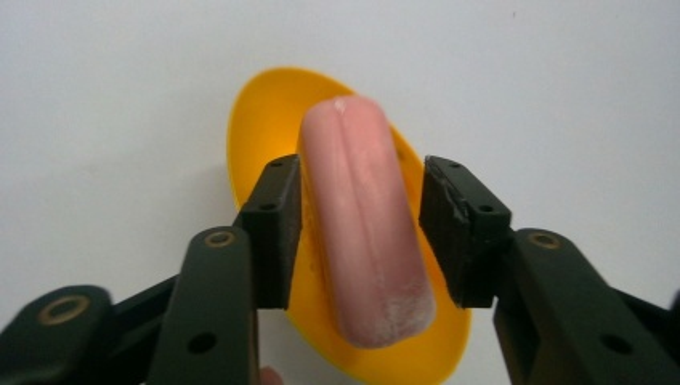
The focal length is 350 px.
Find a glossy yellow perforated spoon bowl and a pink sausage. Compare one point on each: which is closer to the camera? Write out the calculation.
Glossy yellow perforated spoon bowl: pixel (279, 93), depth: about 14.2 cm
Pink sausage: pixel (384, 300), depth: about 10.4 cm
Comparison: 10.4 < 14.2
Closer: pink sausage
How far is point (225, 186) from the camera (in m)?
0.176
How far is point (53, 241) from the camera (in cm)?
15.3
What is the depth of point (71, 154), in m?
0.164
